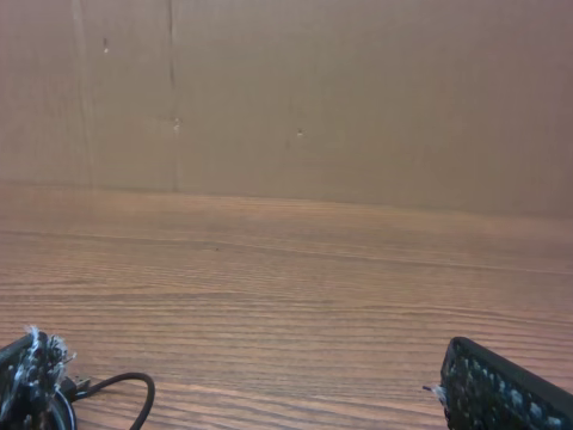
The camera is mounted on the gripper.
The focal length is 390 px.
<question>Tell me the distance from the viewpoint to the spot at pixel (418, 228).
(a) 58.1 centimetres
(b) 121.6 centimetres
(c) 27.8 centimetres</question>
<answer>(a)</answer>
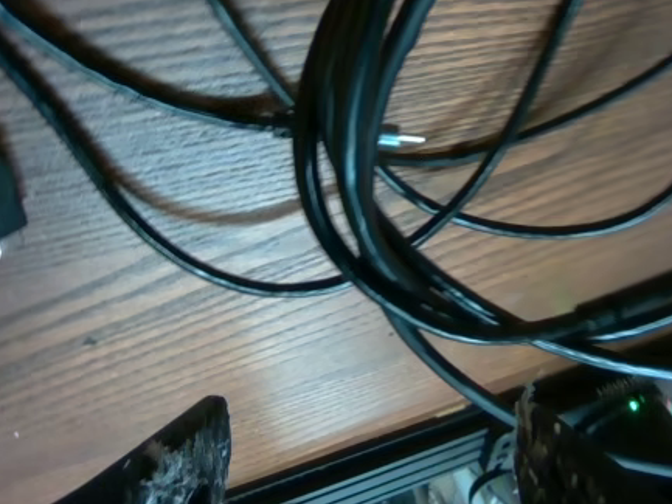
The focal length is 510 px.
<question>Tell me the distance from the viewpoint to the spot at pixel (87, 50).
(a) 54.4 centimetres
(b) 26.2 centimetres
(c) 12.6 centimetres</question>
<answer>(c)</answer>
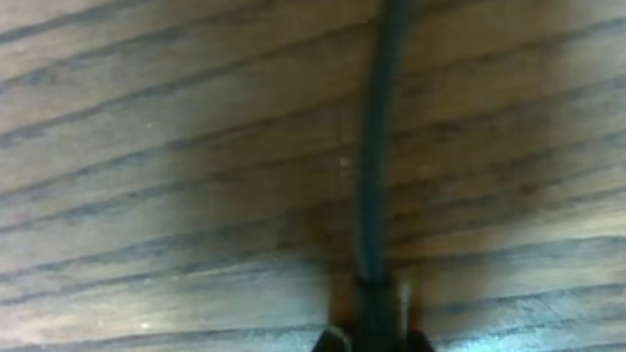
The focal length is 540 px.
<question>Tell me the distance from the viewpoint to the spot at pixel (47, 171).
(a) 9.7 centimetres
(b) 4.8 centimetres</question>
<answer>(a)</answer>
